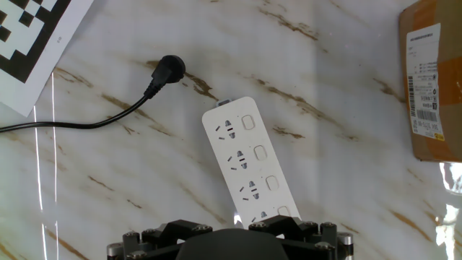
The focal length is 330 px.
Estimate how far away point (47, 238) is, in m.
0.441
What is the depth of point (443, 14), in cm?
34.4
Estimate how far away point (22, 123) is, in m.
0.437
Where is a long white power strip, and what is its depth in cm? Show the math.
Position in the image: (233, 122)
Opposite edges: (224, 175), (275, 155)
Apparent span = √((275 − 224)² + (175 − 155)²) = 55 px
Real span ≈ 7.1 cm
Distance = focal length × real span / apparent span = 330 × 7.1 / 55 = 42.6 cm
